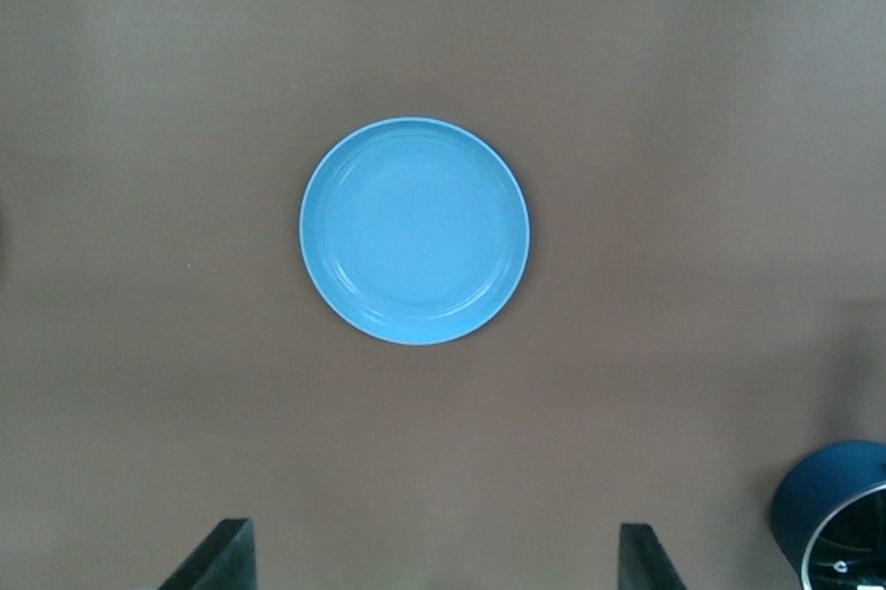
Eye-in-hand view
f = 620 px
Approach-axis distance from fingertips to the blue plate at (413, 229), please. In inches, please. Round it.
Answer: 16 inches
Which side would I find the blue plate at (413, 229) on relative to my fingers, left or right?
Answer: Left
